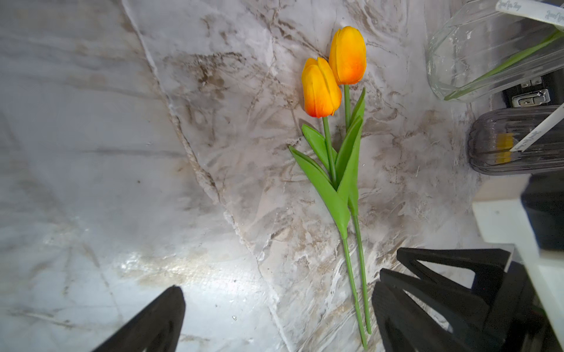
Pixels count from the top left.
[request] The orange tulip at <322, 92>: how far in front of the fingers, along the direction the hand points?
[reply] 12 cm
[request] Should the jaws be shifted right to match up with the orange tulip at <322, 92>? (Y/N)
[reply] Y
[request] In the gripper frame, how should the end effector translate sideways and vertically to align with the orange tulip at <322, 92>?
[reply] right 4 cm and up 8 cm
